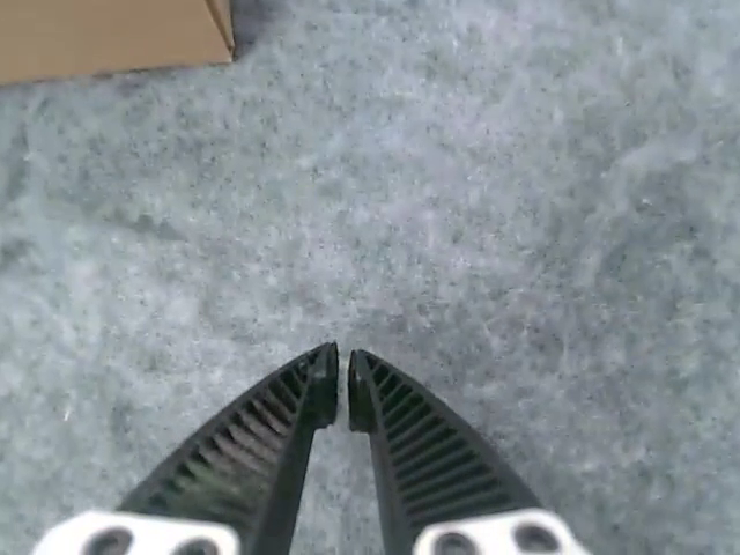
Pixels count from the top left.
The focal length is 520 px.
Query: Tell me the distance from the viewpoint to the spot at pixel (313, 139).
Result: The spot at pixel (313, 139) sits about 0.187 m away.
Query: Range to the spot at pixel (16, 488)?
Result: About 0.169 m from the camera.
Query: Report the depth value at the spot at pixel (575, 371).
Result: Its depth is about 0.169 m.
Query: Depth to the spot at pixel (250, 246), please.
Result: Approximately 0.180 m.
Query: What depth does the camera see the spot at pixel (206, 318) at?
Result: Its depth is about 0.177 m.
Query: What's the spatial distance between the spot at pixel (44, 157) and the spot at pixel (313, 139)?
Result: Roughly 0.097 m.
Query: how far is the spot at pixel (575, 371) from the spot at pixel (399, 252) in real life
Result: Roughly 0.068 m in a straight line.
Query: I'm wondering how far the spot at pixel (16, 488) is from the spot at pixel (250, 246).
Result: I'd say 0.108 m.
